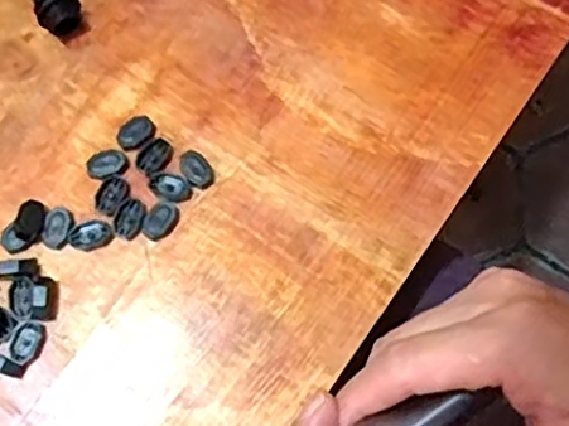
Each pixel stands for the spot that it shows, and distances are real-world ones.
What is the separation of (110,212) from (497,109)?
22.3 cm

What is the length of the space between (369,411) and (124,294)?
16.8cm

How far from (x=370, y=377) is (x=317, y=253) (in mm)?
134

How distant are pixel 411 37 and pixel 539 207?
0.717 m

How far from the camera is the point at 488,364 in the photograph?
0.258m

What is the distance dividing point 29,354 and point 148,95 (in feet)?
0.510

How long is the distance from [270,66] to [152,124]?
0.251 ft

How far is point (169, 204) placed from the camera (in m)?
0.408

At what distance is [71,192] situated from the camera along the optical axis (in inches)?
16.09

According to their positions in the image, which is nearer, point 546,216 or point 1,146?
point 1,146

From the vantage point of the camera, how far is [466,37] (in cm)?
44.7

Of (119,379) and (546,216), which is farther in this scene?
(546,216)

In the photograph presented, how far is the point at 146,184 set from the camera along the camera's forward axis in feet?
1.343

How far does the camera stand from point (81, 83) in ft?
1.410

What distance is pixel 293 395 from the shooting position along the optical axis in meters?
0.383

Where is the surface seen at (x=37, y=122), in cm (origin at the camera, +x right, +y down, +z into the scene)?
(-13.9, -5.1, 42.2)

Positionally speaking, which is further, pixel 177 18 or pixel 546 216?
pixel 546 216

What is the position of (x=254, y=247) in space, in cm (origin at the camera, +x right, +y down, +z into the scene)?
(-1.6, 1.9, 40.5)

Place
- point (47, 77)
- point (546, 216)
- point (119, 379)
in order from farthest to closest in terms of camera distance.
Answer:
1. point (546, 216)
2. point (47, 77)
3. point (119, 379)

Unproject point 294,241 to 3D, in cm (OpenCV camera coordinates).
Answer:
(0.5, 1.5, 40.7)

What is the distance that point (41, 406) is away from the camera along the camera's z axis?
1.243ft

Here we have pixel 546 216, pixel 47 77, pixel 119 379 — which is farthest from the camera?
pixel 546 216

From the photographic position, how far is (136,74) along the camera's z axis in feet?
1.417
